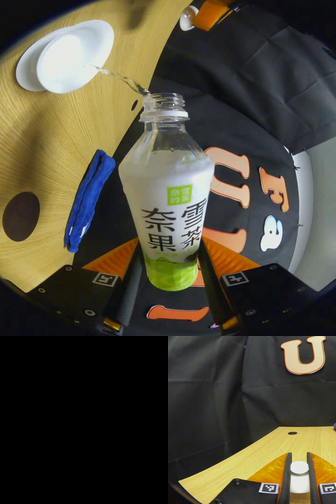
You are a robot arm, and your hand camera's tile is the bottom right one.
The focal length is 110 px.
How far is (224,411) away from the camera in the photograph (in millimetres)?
678

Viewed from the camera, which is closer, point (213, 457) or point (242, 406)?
point (213, 457)

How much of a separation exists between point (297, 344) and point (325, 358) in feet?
0.757

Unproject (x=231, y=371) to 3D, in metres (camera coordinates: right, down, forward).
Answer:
(-0.169, -0.354, 0.677)

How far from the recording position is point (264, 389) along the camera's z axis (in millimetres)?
734

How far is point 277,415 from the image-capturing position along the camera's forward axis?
75.7cm

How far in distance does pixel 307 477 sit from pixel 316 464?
24 mm

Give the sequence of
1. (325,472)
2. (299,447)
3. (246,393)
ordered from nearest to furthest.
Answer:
(325,472)
(299,447)
(246,393)

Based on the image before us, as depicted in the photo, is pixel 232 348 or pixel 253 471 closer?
pixel 253 471

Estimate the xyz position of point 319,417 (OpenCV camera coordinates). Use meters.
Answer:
(0.413, -0.009, 0.583)

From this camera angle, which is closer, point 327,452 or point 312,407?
point 327,452

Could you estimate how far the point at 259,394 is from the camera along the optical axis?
0.756 m

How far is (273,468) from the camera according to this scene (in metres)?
0.109

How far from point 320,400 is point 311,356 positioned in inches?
13.19

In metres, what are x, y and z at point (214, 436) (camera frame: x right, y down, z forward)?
(-0.239, 0.114, 0.634)

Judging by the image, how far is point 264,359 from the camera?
0.680m

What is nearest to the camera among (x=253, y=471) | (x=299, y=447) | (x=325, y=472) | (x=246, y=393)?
(x=325, y=472)

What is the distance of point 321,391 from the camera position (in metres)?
0.520

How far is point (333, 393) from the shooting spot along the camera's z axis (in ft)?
1.566

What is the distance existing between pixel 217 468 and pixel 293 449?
1.002 feet

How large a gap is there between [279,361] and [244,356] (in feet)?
1.020

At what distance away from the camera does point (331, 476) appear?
2.74 inches

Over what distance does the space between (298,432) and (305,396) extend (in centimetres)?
26.1
